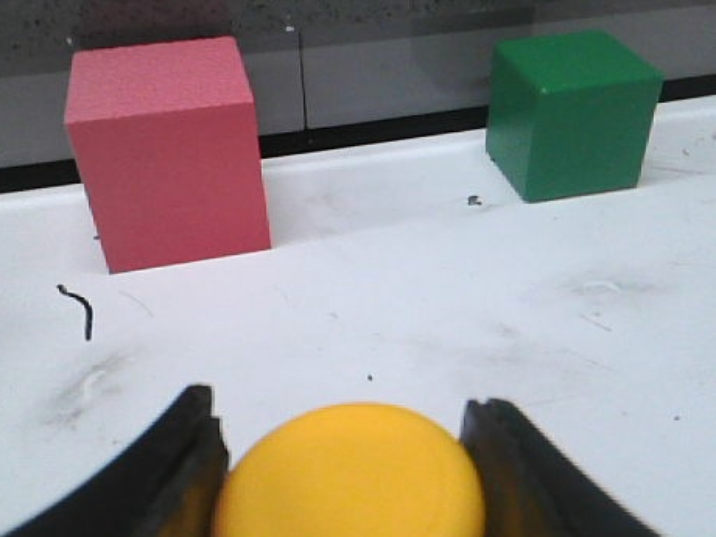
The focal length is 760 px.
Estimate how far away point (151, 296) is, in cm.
26.5
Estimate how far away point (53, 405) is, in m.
0.226
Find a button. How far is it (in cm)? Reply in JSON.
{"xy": [347, 523], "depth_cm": 9.7}
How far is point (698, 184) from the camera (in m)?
0.314
